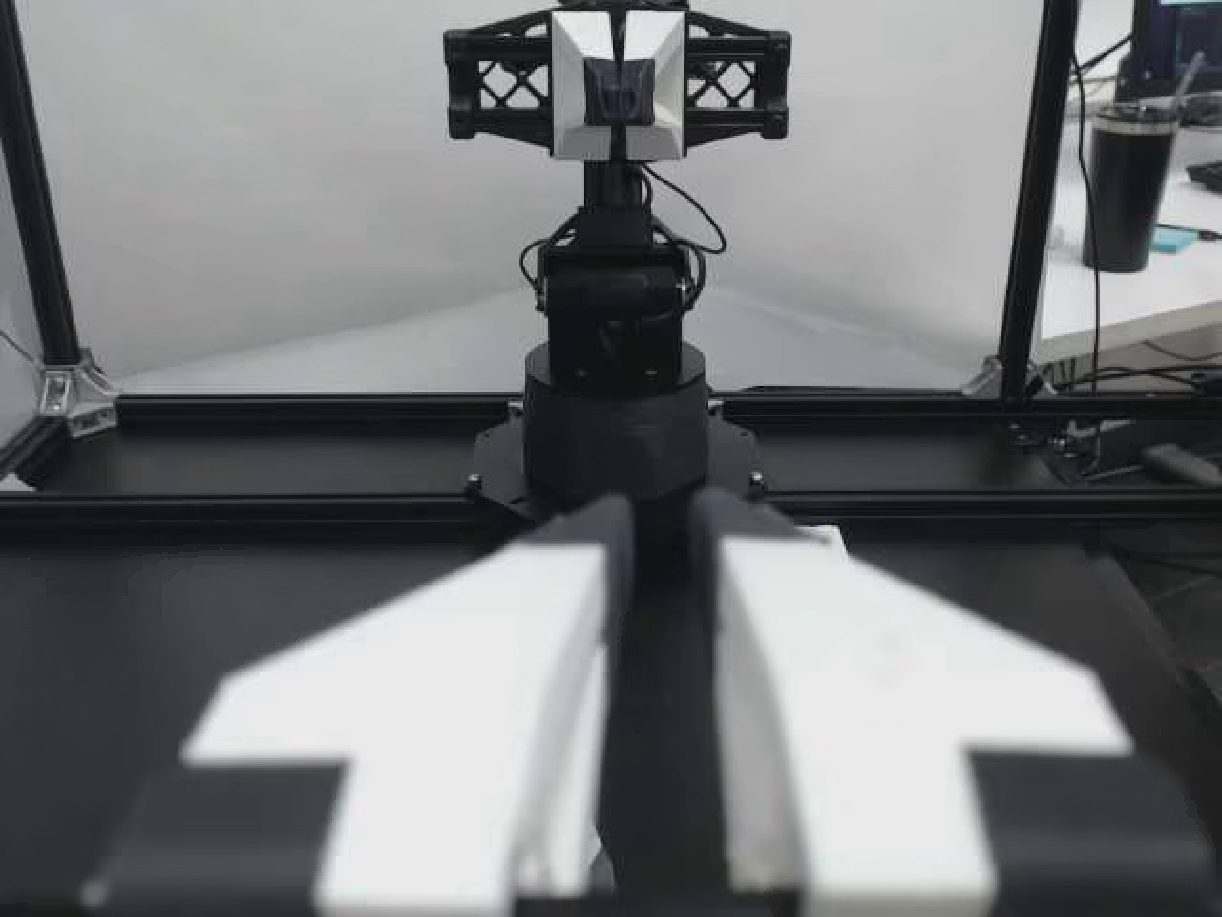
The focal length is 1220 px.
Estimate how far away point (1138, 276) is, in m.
1.217
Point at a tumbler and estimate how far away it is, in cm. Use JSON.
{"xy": [1133, 180], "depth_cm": 116.8}
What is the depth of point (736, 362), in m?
1.026
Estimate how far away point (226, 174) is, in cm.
91.3
